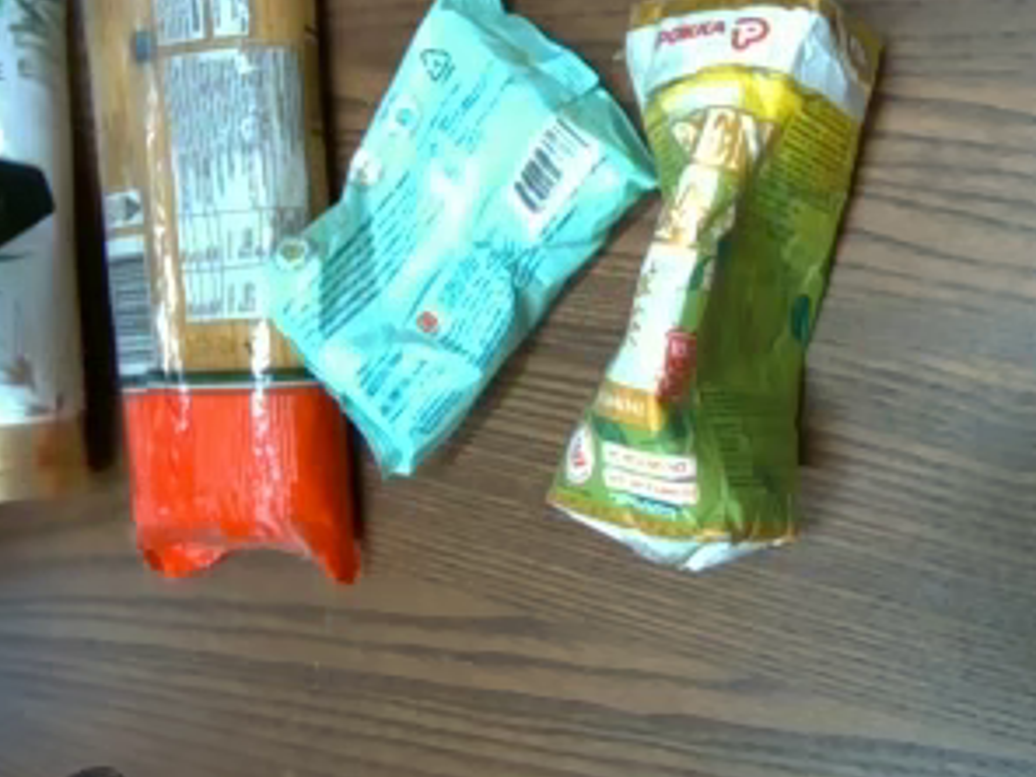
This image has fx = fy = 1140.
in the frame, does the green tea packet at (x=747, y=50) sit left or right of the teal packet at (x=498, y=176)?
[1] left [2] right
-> 2
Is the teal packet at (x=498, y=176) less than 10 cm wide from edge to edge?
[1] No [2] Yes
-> 2
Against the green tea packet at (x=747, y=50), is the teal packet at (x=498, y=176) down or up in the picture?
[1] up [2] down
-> 2
